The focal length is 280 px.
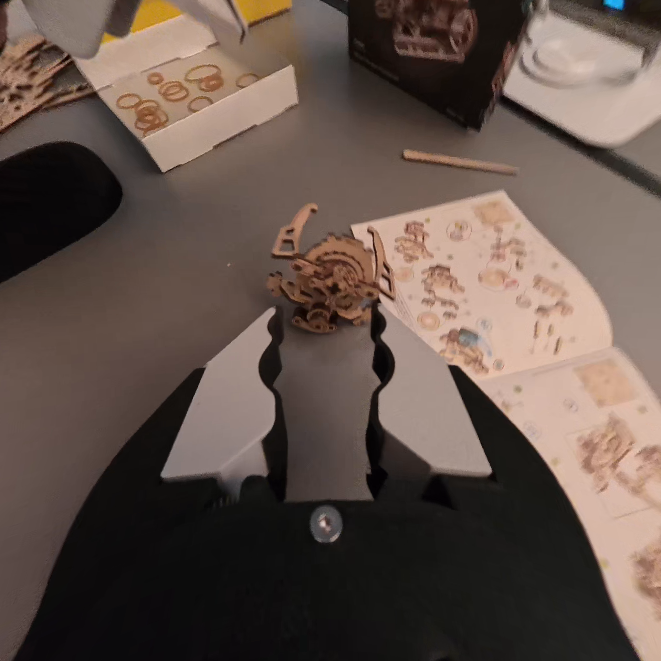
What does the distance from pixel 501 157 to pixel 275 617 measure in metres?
0.347

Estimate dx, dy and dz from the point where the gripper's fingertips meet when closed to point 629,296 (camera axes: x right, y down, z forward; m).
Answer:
(0.219, -0.012, 0.049)

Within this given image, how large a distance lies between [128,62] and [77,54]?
325 mm

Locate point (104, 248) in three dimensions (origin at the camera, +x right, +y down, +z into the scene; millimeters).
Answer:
(-197, -72, 242)

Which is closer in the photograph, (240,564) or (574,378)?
(240,564)

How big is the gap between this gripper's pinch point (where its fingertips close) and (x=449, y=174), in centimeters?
20.2

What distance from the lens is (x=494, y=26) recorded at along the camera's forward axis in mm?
214

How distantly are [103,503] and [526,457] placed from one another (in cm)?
9.3

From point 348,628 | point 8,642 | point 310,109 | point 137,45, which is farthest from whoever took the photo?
point 137,45

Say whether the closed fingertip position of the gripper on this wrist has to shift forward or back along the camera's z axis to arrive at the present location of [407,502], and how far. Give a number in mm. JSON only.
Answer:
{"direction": "back", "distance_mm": 99}

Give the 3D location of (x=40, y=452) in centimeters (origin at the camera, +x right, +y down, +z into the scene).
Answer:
(-18.6, 7.8, 17.7)

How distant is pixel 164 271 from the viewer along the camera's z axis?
22.9cm

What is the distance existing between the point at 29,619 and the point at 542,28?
679 millimetres

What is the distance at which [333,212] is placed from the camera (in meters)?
0.246

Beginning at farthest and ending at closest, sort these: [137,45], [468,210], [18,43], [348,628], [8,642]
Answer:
[18,43], [137,45], [468,210], [8,642], [348,628]

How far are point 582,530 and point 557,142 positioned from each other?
350mm

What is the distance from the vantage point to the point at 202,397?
0.081m

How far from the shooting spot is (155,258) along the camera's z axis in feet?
0.771

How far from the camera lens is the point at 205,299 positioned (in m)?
0.218

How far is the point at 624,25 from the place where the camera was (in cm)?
165.9

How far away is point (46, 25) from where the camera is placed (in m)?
0.109

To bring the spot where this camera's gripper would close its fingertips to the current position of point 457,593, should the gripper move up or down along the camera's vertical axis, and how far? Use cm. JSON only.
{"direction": "down", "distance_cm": 5.3}

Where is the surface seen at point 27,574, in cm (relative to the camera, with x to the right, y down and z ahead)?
(-16.7, 13.4, 15.3)

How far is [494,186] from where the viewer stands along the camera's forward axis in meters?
0.249

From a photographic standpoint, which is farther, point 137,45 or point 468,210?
point 137,45

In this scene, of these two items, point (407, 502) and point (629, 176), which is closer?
point (407, 502)

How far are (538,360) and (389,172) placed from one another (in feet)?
0.667
